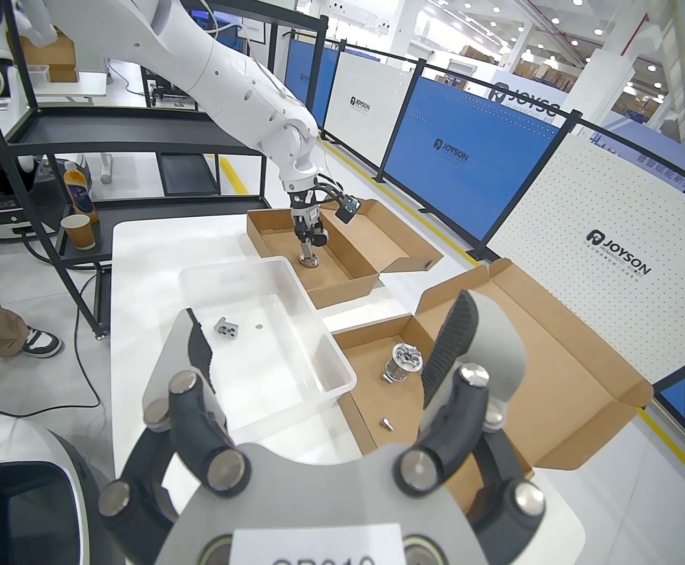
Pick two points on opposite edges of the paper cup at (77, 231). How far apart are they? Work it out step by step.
Physical size ≈ 11.2 cm
Edges: (73, 214), (82, 249)
Size in the image = sqrt((82 - 73)^2 + (249 - 214)^2) = 36 px
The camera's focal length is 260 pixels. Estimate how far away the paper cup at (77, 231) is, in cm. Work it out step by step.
Distance = focal length * physical size / size in the image = 260 * 11.2 / 36 = 80.9 cm
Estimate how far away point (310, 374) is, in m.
0.45
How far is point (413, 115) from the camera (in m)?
2.29
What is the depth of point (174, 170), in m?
1.91
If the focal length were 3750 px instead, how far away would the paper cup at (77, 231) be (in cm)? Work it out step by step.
Distance = focal length * physical size / size in the image = 3750 * 11.2 / 36 = 1166.7 cm
